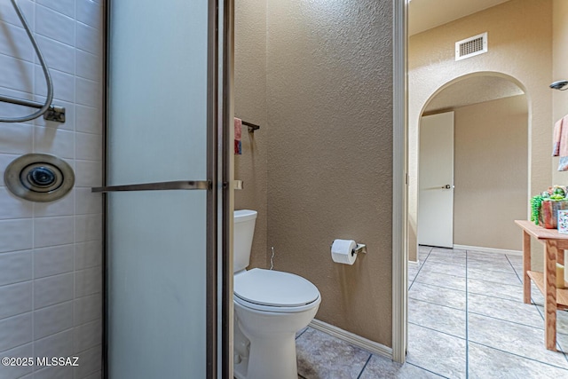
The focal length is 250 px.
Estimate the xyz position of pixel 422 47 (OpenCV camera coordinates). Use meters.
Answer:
(1.56, -1.60, 2.76)

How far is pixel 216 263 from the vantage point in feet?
2.01

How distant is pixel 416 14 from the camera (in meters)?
2.47

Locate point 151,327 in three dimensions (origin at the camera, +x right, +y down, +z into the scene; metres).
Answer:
(-0.44, 0.46, 0.82)

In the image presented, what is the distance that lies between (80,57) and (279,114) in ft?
3.63

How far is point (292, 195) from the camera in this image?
1707mm

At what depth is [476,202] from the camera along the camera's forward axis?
3.65 metres

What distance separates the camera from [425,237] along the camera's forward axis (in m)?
3.89

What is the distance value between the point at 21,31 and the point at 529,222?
127 inches

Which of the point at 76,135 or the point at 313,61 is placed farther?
the point at 313,61

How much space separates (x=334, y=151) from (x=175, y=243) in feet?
3.59

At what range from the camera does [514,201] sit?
340 cm

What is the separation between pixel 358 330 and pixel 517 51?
112 inches

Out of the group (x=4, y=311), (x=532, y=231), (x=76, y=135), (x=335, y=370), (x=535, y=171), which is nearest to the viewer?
(x=4, y=311)

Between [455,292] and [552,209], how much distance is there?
96 centimetres

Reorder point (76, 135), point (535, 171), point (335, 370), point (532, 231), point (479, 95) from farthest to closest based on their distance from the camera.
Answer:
point (479, 95) → point (535, 171) → point (532, 231) → point (335, 370) → point (76, 135)

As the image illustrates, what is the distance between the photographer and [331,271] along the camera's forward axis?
1.54m

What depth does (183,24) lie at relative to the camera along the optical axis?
27.0 inches

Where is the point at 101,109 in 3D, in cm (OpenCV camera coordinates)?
(-82, -36, 110)

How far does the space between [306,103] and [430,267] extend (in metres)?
2.44

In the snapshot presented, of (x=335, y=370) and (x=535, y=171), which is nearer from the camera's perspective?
(x=335, y=370)

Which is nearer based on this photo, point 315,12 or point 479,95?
point 315,12

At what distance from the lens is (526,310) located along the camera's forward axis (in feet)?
5.93
